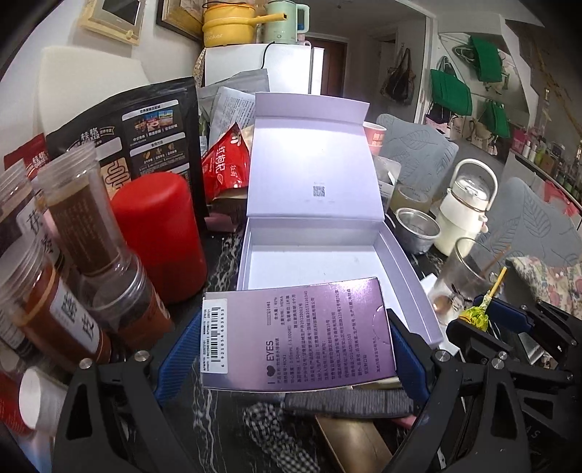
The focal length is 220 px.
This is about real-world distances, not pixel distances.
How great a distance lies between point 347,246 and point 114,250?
33.5cm

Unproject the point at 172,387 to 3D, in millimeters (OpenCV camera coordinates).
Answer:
(-45, 55, 65)

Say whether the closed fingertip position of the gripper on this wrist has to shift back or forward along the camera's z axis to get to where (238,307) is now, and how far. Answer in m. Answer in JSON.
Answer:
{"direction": "back", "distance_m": 0.030}

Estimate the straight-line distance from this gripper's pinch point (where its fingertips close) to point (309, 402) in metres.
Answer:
0.09

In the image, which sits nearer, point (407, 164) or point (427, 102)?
point (407, 164)

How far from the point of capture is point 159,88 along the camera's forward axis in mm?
216

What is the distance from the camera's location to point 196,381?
0.20 meters

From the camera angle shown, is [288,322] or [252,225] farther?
[252,225]

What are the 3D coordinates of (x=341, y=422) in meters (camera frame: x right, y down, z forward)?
(0.044, 0.151, 0.144)

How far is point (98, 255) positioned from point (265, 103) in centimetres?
37.7

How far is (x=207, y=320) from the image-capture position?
0.10 meters

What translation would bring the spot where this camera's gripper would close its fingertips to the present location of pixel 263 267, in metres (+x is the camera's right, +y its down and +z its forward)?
(-0.039, -0.004, 0.198)

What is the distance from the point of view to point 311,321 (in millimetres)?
94

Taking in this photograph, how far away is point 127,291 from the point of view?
0.15 metres

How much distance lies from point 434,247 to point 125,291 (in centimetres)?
50.5

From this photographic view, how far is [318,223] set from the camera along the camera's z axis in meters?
0.34

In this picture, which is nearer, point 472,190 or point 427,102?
point 472,190

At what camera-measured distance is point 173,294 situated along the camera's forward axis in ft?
0.84

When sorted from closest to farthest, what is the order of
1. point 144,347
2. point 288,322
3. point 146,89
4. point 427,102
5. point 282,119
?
point 288,322 < point 144,347 < point 146,89 < point 282,119 < point 427,102

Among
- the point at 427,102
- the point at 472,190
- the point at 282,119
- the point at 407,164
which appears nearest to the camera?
the point at 472,190

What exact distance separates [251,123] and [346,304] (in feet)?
1.53

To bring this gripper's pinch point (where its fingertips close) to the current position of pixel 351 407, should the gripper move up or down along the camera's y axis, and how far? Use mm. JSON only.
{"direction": "down", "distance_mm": 95}

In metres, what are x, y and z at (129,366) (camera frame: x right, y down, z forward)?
(-0.060, 0.045, 0.058)

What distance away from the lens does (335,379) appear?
0.08 metres

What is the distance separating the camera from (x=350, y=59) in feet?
8.29

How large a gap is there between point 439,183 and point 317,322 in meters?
0.63

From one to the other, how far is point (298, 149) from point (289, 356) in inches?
13.94
